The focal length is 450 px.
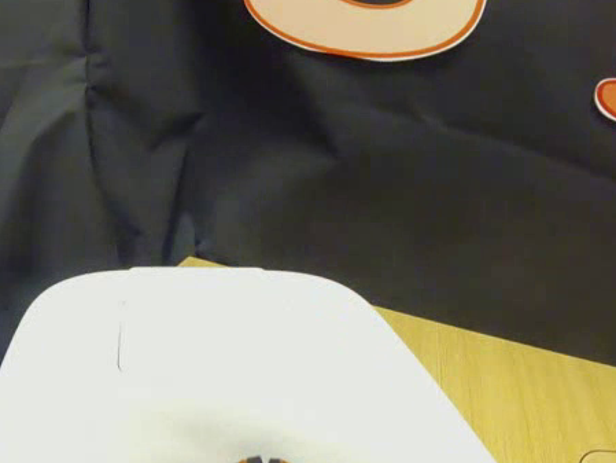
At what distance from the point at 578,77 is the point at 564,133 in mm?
74

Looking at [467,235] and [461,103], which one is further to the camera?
[467,235]

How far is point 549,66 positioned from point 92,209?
63.8 cm

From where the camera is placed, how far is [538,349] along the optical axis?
0.58 metres

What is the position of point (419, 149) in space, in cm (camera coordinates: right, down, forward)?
(12.8, -10.8, 48.6)

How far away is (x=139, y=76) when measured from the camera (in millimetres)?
561

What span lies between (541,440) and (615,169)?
0.37 metres

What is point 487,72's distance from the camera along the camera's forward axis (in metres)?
0.41

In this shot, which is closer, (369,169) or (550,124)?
(550,124)

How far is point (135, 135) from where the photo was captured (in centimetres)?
59.7

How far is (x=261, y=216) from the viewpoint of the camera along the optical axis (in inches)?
23.99

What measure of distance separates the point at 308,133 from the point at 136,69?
0.28 meters

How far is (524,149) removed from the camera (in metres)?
0.44

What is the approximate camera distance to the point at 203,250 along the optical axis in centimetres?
68.6

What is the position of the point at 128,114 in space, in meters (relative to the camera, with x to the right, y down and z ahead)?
(-0.254, -0.200, 0.582)

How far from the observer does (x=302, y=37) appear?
46.3 cm

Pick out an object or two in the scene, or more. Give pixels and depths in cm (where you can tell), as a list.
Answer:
- white rice cooker (206, 389)
- wooden table (480, 374): 53.0 cm

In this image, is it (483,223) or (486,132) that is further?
(483,223)
